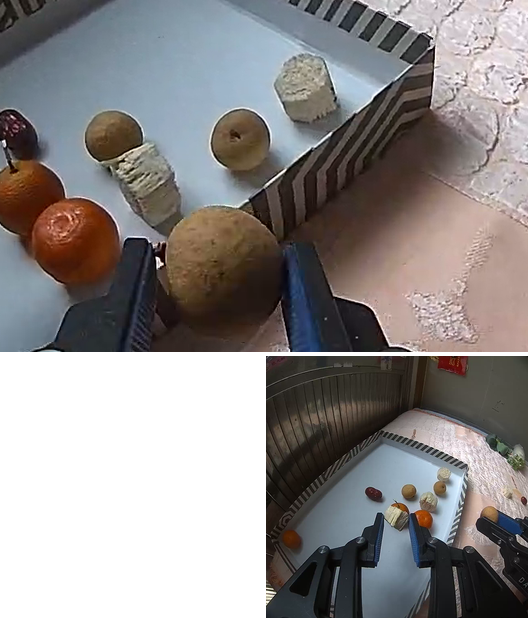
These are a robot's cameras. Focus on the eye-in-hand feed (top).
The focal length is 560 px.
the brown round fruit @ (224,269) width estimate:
2.5 centimeters.
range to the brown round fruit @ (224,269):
10.8 centimeters.
